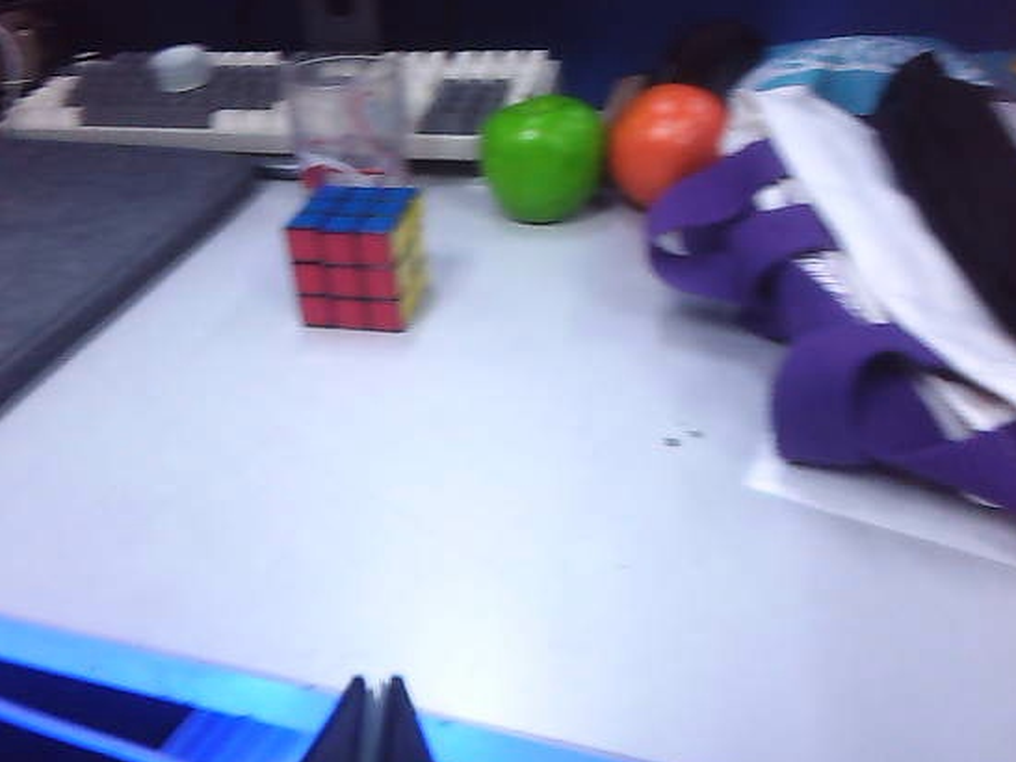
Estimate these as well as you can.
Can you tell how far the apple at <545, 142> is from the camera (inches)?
Roughly 19.8 in.
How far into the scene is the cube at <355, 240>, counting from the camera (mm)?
The depth is 412 mm.
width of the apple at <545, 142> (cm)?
Best guess: 7.3 cm.
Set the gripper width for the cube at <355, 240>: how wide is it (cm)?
7.4 cm
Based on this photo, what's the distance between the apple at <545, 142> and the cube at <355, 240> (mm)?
Around 155 mm.
